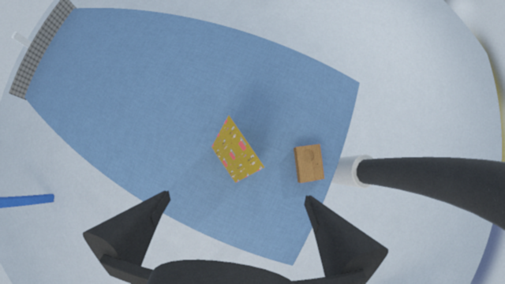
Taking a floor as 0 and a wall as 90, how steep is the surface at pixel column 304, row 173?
roughly 1 deg
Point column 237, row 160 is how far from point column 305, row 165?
roughly 16.3 cm
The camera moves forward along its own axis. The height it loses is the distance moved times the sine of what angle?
roughly 82 deg
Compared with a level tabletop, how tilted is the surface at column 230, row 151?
roughly 66 deg
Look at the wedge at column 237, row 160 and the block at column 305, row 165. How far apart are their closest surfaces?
roughly 8.9 cm
